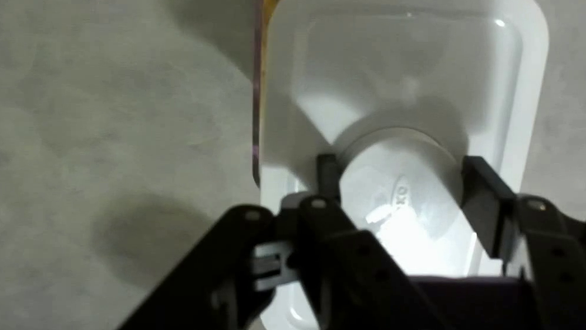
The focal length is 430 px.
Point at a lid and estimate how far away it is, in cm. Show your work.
Location: (407, 56)
Edges: (261, 110), (530, 136)
Size in pixels = sqrt((530 - 261)^2 + (136 - 110)^2) = 270 px
Physical size: about 11.2 cm
Distance = focal length * physical size / size in pixels = 430 * 11.2 / 270 = 17.8 cm
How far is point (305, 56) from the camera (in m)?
0.160
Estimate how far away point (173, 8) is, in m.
0.364
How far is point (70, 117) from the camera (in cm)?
39.6
